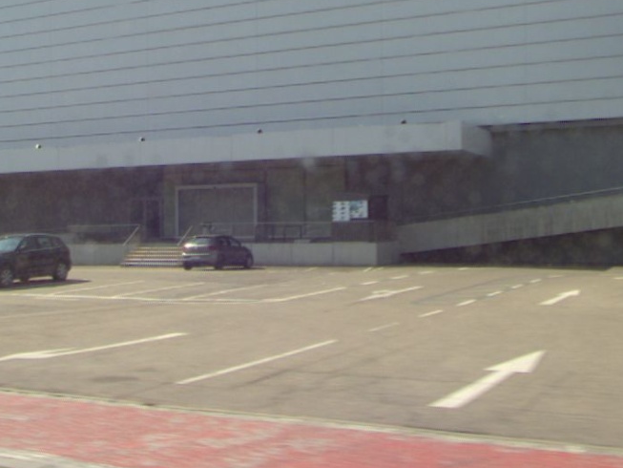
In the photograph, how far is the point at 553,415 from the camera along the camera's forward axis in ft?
28.2

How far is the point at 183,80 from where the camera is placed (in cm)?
4965

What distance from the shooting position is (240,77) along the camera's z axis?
48241 mm

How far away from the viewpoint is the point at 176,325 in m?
16.6

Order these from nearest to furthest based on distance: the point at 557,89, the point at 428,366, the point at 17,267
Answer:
the point at 428,366 < the point at 17,267 < the point at 557,89

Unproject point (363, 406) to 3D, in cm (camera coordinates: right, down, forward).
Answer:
(48, 155, 883)

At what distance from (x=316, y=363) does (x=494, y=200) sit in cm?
3324

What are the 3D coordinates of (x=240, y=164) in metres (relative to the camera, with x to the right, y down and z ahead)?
(-3.78, -3.49, 48.91)

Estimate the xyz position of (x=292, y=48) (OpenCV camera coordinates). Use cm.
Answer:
(-101, -895, 4707)

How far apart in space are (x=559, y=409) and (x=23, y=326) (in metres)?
10.4

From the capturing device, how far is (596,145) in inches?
1656

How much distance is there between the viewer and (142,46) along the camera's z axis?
50.7 meters

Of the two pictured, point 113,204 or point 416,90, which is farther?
point 113,204

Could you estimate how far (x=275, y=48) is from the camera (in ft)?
156

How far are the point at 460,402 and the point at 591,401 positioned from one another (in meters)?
1.30

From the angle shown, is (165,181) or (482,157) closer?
(482,157)

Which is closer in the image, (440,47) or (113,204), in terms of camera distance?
(440,47)

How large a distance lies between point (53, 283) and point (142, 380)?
20.9 m

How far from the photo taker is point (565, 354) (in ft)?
41.6

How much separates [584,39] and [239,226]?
667 inches

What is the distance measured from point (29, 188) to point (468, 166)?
2632 centimetres

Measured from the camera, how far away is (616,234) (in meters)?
41.8

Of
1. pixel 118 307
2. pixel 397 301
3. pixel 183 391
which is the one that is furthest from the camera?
pixel 397 301
